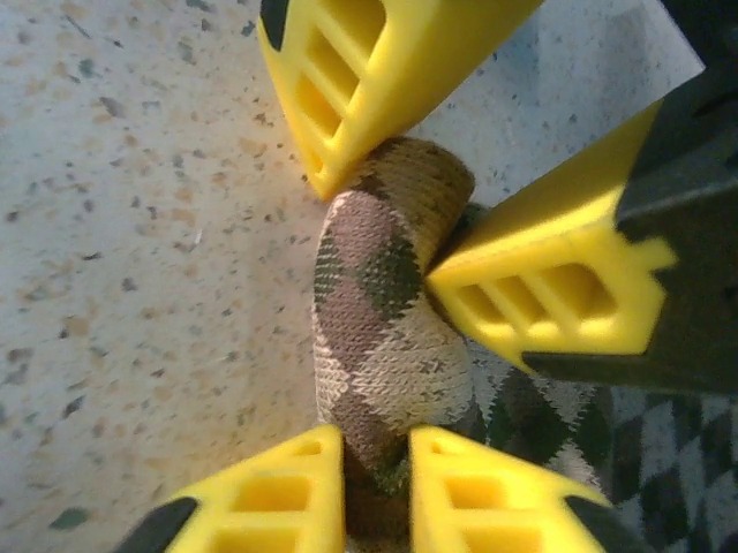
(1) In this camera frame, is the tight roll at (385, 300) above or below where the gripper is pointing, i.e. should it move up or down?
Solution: up
